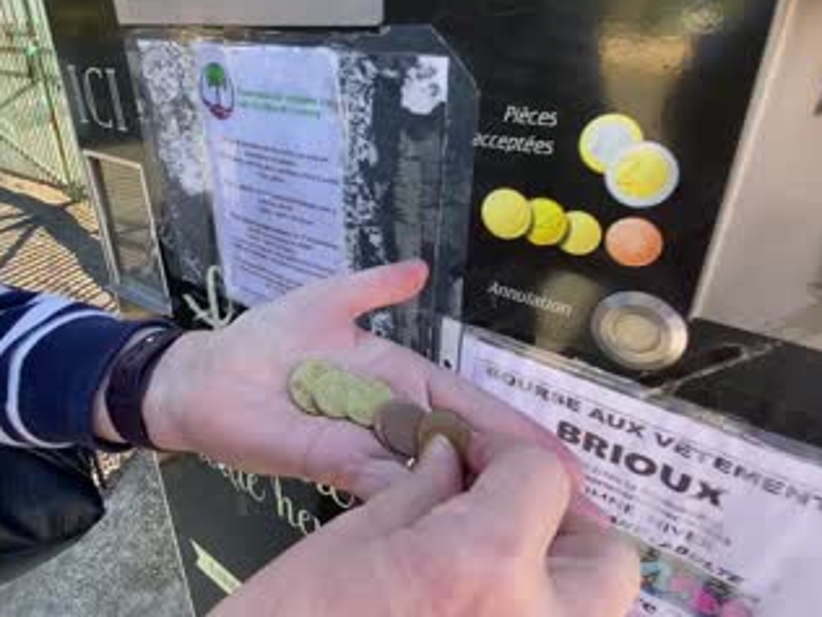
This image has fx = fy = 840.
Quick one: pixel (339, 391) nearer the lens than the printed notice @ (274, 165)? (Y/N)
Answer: Y
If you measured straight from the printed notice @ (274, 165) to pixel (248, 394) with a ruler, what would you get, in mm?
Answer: around 141 millimetres
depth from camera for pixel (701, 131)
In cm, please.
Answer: around 31.6 centimetres
